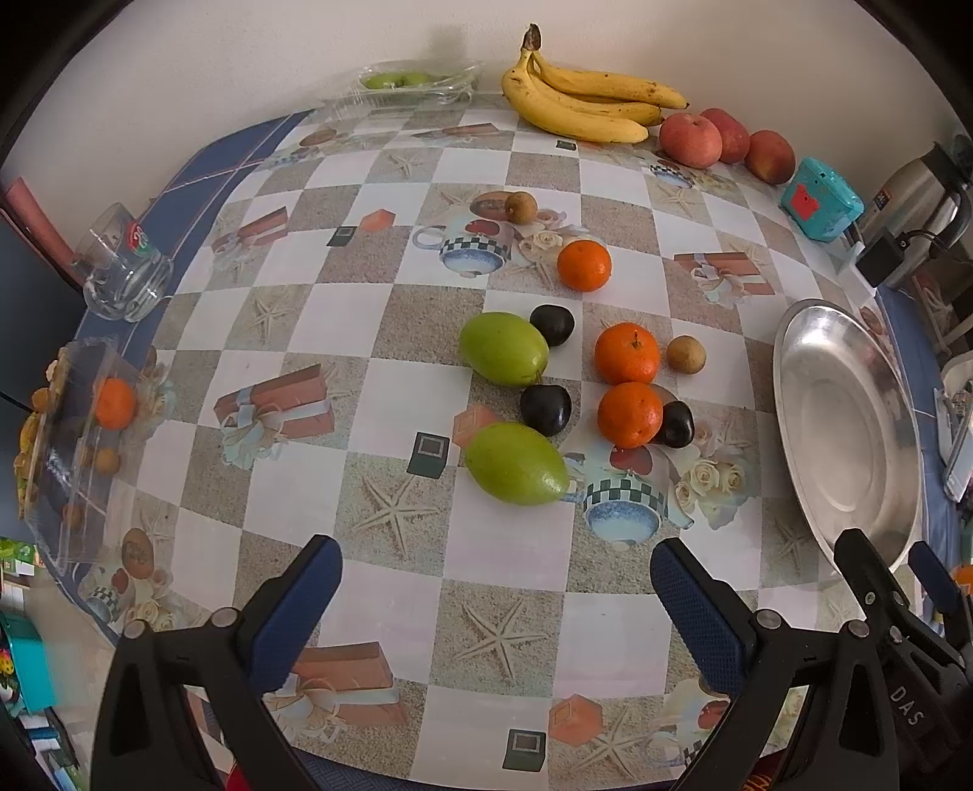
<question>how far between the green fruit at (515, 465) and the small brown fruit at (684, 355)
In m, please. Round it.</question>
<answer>0.13 m.</answer>
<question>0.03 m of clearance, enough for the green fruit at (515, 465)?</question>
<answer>Nope.</answer>
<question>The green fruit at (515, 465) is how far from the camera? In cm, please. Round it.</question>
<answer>17 cm.</answer>
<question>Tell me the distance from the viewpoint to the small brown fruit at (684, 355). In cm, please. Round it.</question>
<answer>21 cm.</answer>
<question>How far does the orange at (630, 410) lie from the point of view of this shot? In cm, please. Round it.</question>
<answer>18 cm.</answer>
